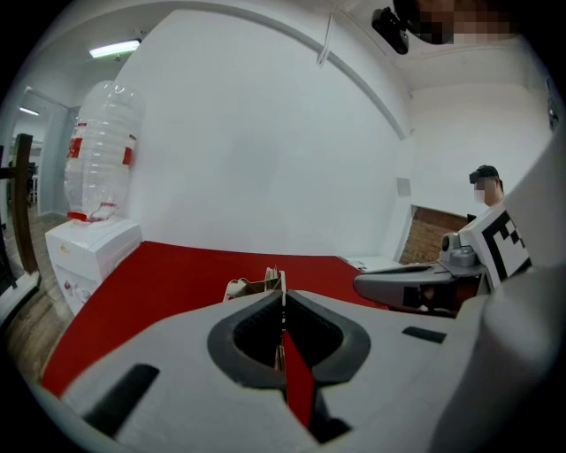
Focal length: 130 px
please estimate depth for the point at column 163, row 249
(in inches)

17.2 in.

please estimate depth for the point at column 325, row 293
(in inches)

19.1 in.

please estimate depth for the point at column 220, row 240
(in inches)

23.2 in.

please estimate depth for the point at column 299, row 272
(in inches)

24.0 in.

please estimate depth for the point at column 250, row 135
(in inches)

20.7 in.

